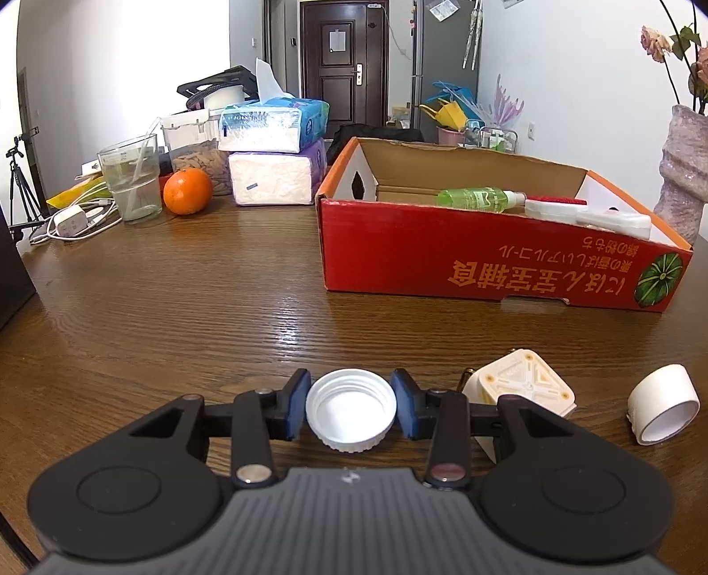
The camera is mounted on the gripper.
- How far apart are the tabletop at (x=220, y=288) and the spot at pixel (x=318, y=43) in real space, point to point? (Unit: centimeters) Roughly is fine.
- Close to 462 cm.
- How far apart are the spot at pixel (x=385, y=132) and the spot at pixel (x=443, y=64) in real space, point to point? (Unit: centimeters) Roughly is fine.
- Close to 146 cm.
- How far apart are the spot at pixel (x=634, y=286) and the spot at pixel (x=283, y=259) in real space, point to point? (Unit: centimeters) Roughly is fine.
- Close to 30 cm.
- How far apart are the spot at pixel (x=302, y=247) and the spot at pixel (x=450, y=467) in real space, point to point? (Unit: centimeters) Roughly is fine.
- Close to 25 cm.
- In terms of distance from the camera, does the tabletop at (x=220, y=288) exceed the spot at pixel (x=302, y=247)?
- no
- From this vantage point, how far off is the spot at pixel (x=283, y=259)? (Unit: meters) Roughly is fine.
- I'd estimate 0.27 m.
